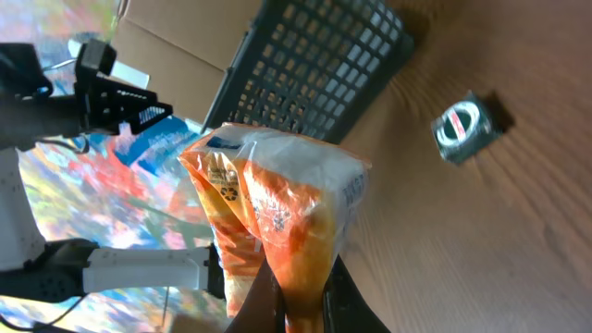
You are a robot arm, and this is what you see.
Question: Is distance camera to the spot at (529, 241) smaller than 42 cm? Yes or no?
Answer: Yes

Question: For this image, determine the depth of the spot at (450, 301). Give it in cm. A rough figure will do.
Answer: Roughly 30 cm

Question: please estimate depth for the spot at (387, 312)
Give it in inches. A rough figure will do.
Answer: Roughly 14 in

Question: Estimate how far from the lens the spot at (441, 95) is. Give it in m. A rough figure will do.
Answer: Roughly 0.43 m

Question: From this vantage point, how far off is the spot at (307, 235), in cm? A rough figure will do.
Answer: Roughly 7 cm

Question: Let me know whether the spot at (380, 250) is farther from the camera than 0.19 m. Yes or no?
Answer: Yes

